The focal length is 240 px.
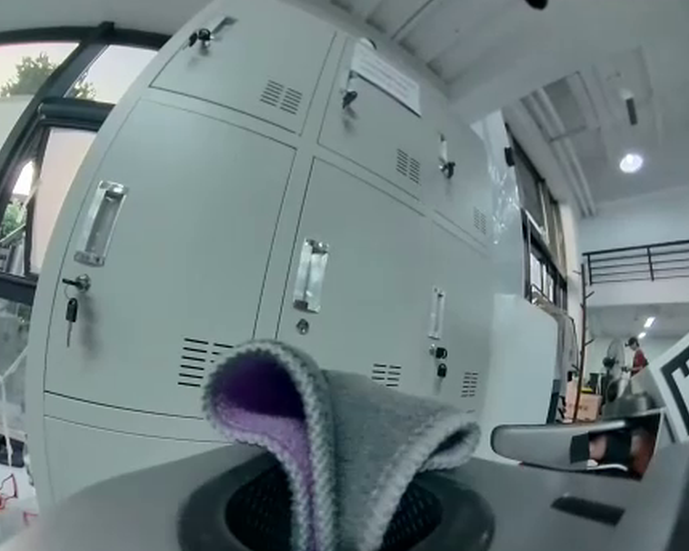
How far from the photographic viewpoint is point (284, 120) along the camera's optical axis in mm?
373

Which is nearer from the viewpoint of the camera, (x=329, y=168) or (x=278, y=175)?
(x=278, y=175)

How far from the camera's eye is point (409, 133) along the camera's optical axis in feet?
1.79

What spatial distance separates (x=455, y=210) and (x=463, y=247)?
0.311ft

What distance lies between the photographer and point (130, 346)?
0.21 metres

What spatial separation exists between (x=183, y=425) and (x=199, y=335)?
0.12 metres

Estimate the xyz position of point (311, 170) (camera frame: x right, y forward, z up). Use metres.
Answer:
(-0.051, 0.384, 0.172)

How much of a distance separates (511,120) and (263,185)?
4848 millimetres

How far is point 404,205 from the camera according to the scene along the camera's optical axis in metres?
0.49

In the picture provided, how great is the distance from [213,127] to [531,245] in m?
3.96

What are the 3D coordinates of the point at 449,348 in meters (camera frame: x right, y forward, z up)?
(0.236, 0.501, -0.156)

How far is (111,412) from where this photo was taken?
0.18m

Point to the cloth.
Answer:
(343,430)

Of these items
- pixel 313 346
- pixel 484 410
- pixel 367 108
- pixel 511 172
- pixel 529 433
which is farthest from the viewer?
pixel 511 172

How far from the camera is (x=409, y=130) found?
21.62 inches

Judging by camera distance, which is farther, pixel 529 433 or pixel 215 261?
pixel 215 261

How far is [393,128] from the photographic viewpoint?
1.695 ft

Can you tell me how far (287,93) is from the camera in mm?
387
